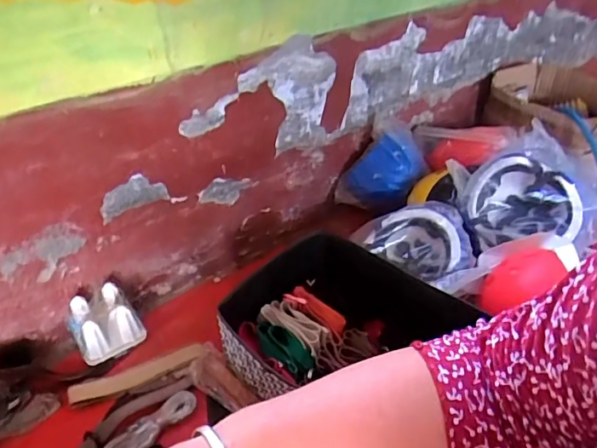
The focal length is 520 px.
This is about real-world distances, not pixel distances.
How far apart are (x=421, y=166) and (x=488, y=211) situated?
0.700 ft

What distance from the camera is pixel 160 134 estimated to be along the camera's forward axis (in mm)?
999

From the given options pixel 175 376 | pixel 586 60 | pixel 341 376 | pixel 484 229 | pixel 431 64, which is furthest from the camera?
pixel 586 60

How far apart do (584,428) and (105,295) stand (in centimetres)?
92.8

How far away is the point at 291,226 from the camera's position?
4.354 ft

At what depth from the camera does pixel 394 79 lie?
4.211ft

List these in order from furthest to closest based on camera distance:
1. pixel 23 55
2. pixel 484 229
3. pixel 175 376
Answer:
pixel 484 229 > pixel 175 376 > pixel 23 55

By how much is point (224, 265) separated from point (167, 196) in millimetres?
261

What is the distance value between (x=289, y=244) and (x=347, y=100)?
1.280 ft

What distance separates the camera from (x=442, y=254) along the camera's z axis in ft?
3.70

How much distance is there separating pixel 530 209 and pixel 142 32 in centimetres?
88.7

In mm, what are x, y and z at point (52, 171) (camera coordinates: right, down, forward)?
(-442, -94, 932)

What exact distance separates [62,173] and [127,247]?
0.673 feet

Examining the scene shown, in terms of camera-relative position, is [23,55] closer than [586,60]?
Yes

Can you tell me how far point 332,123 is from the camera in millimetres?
1230

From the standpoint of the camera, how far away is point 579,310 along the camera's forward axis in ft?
0.91

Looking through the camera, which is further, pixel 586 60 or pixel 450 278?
pixel 586 60

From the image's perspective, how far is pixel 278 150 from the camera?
3.876ft

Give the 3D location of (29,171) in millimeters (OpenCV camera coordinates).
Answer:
(-471, -92, 909)

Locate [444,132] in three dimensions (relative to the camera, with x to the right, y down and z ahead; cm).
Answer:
(37.7, -23.6, 132.4)

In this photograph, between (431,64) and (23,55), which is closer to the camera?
(23,55)

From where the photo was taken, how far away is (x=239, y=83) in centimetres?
103.4

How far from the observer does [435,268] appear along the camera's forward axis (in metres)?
1.09
